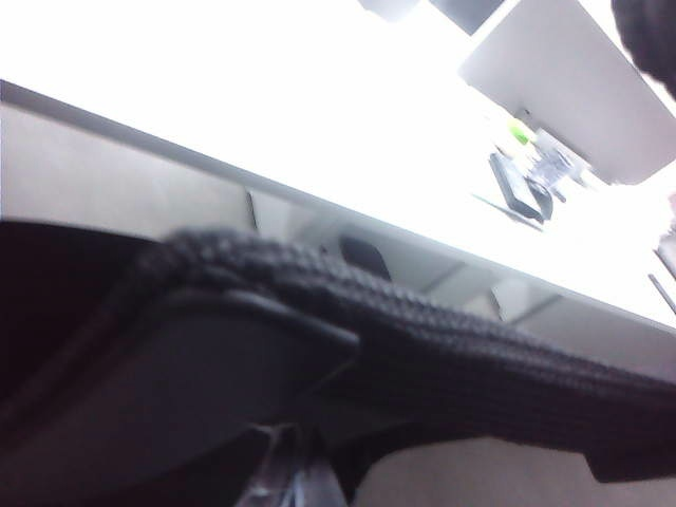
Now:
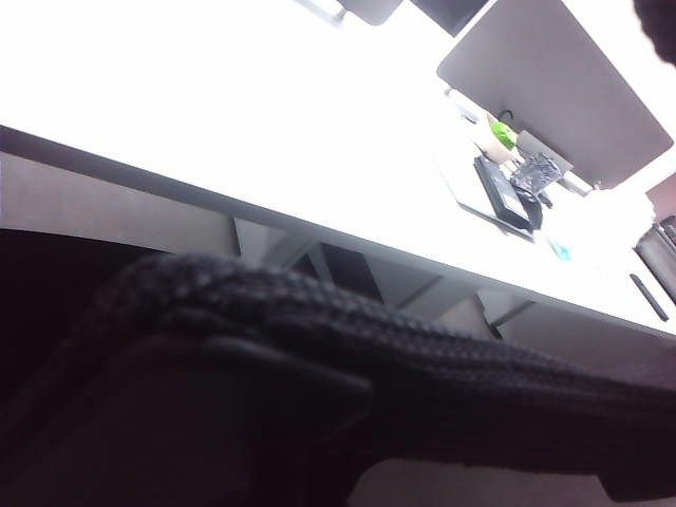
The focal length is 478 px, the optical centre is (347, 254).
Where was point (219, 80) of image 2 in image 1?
[238, 66]
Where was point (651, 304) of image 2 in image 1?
[668, 304]
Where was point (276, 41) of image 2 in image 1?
[294, 34]
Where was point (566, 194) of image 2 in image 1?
[583, 193]
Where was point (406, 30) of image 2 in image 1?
[425, 27]
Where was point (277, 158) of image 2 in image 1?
[290, 138]
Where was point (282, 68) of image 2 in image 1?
[299, 58]
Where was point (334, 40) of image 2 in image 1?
[351, 35]
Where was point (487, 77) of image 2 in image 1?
[503, 75]
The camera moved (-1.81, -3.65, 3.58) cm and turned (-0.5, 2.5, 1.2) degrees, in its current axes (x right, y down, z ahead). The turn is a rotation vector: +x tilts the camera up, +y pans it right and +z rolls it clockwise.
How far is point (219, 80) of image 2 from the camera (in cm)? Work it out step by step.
Same point in image 1: (238, 66)
Lens distortion: small
With the camera's turn undone = (238, 66) rotated by (0.5, -2.5, -1.2) degrees = (211, 62)
Disparity in y = 62 - 80 = -18 px
Pixels from centre = 62 - 254 = -192 px
Depth = (focal length · move down - pixels from centre · move ahead) / disparity = (478 · (-3.65) - (-192) · 3.58) / (-18) = (-1744.7 - (-687.36)) / (-18) = -1057.34 / (-18) = 58.7 cm
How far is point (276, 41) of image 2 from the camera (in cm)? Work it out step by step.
Same point in image 1: (294, 34)
Lens distortion: small
With the camera's turn undone = (294, 34) rotated by (0.5, -2.5, -1.2) degrees = (268, 29)
Disparity in y = 29 - 41 = -12 px
Pixels from centre = 29 - 254 = -225 px
Depth = (focal length · move down - pixels from centre · move ahead) / disparity = (478 · (-3.65) - (-225) · 3.58) / (-12) = (-1744.7 - (-805.5)) / (-12) = -939.2 / (-12) = 78.3 cm
